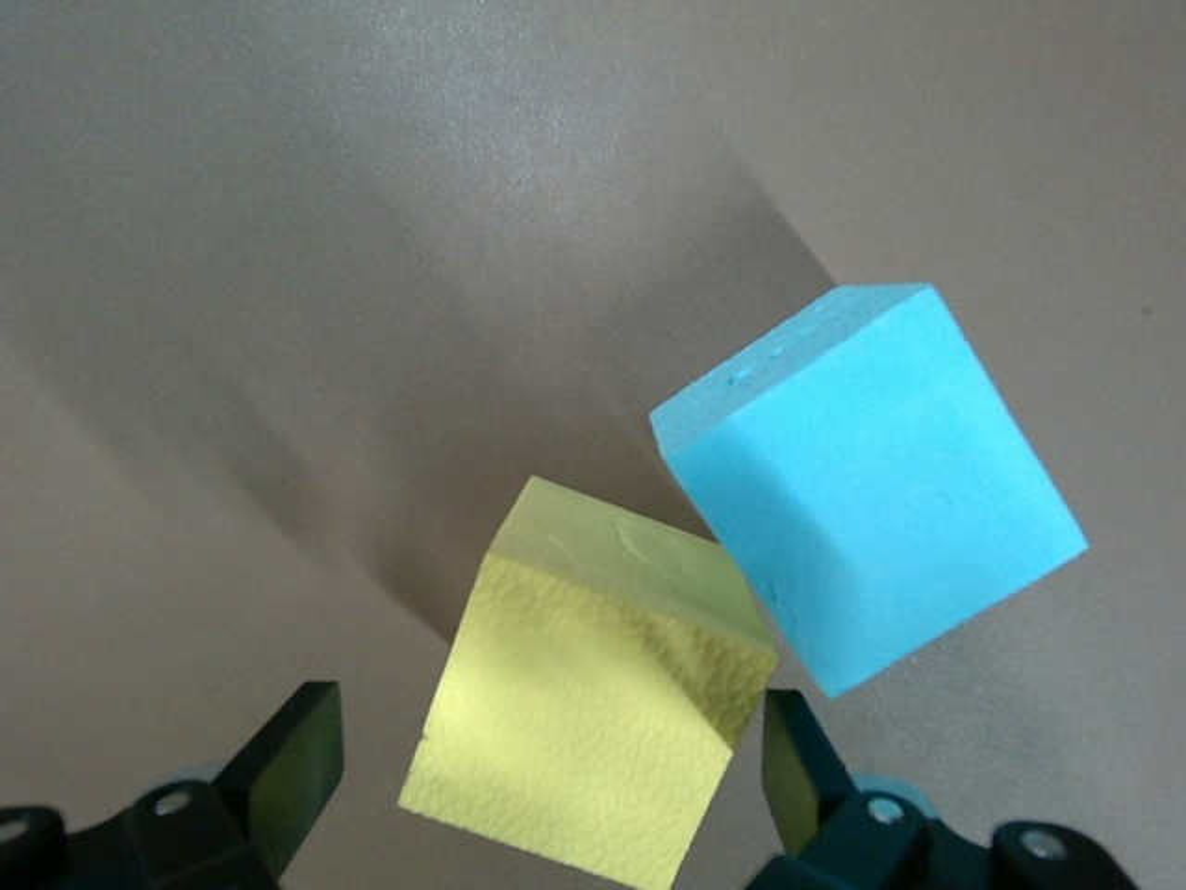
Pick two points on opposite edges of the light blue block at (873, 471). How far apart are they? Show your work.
Physical size ~ 5.5 cm
Edge pixels: (732, 557), (997, 397)
Size in pixels = sqrt((997 - 732)**2 + (557 - 397)**2) = 310 px
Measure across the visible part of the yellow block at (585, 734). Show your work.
Physical size ~ 7.5 cm
Edge pixels: (543, 855), (659, 526)
Size in pixels = sqrt((659 - 543)**2 + (855 - 526)**2) = 349 px
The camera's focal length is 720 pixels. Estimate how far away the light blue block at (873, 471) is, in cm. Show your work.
Depth = focal length * physical size / size in pixels = 720 * 5.5 / 310 = 12.8 cm
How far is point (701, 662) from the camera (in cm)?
13.7
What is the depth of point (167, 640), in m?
0.21
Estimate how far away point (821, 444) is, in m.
0.13
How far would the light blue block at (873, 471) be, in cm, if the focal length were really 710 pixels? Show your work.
Depth = focal length * physical size / size in pixels = 710 * 5.5 / 310 = 12.6 cm
